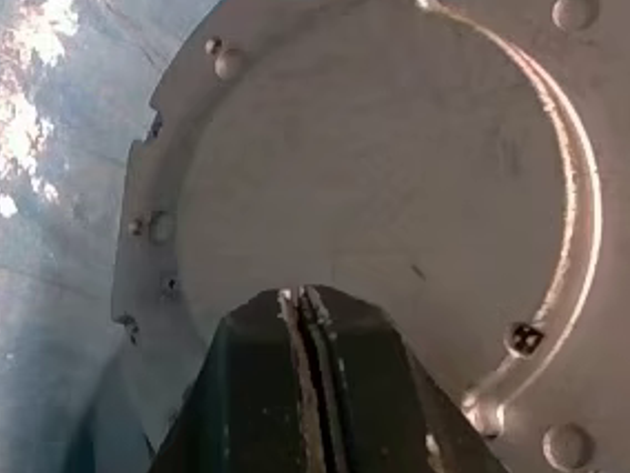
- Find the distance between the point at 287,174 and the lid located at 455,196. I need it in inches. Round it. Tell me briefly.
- ~1in
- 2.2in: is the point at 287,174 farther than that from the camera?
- Yes
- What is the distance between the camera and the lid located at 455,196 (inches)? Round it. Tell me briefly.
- Somewhere near 4in.
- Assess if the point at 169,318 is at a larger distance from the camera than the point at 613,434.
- Yes
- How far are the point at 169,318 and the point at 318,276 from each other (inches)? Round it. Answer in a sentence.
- It's about 1in.
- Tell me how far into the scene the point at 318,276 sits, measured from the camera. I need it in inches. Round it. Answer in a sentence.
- It's roughly 4in from the lens.
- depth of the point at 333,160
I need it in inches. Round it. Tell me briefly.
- 4in from the camera.
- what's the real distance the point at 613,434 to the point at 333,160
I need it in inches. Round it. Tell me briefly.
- Around 2in.
